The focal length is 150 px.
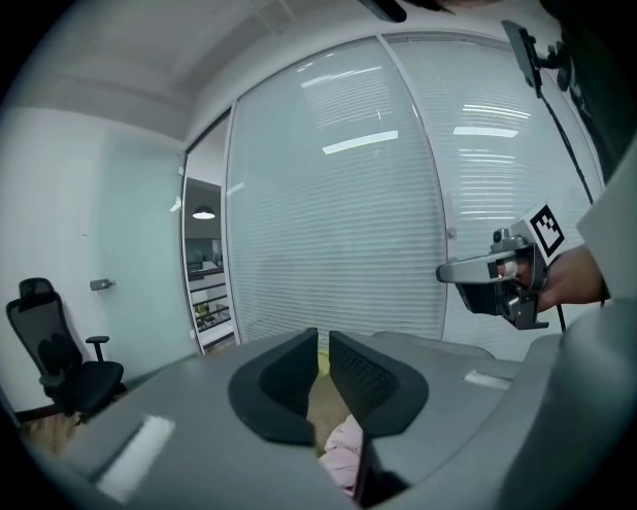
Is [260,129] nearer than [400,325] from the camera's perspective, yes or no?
No

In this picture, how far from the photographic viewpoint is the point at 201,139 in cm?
118.7

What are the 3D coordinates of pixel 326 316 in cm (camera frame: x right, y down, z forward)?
(3.4, 28.0, 67.1)

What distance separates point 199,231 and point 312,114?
201.2cm

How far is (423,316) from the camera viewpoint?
506mm

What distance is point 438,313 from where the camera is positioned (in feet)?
1.576

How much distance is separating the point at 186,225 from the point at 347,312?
7.110 feet

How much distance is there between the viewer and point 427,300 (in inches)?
19.64

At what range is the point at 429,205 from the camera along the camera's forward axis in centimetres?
47.7

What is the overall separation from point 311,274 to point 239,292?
0.516 metres

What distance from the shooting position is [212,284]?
187.1cm

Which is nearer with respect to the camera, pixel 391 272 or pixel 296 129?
pixel 391 272

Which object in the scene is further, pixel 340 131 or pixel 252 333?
pixel 252 333

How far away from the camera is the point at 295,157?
68.1cm

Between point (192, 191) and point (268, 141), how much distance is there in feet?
5.597

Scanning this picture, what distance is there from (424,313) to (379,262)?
0.270 meters

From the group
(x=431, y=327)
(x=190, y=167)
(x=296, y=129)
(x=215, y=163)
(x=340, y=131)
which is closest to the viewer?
(x=431, y=327)

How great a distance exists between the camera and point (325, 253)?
0.653m

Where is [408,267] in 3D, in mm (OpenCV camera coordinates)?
(334, 46, 524)

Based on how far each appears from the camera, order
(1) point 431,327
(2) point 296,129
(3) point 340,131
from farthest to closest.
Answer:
(2) point 296,129, (3) point 340,131, (1) point 431,327

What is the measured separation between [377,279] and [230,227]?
2.880ft

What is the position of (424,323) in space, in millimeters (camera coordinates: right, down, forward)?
(410, 267, 504)

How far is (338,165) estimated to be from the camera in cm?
60.3
